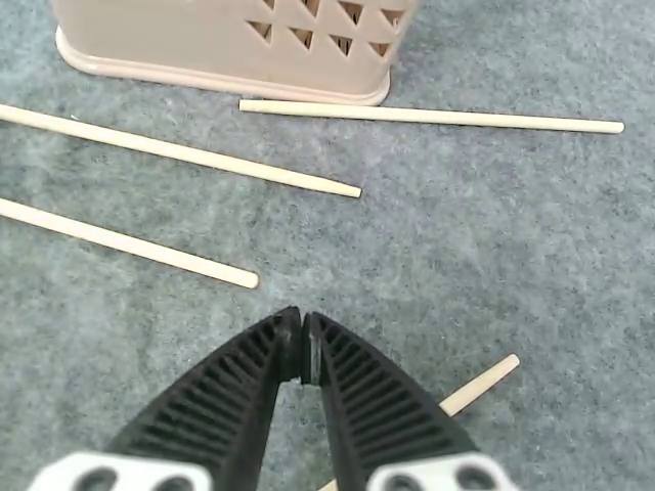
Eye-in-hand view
I'd like the distance from the camera to point (x=529, y=109). In inches, please. Format: JSON
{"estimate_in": 8.4}
Point (x=396, y=395) is how far from point (x=219, y=409), in inches? Format: JSON
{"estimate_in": 1.4}
i need the depth for point (x=481, y=214)
In inches, please. Format: JSON
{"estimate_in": 7.5}
Estimate the camera's range to point (x=144, y=102). In inches, please. Format: JSON
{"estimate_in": 7.6}
Between point (x=481, y=214) and point (x=503, y=167), how far is it, in inches? Format: JSON
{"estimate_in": 1.0}
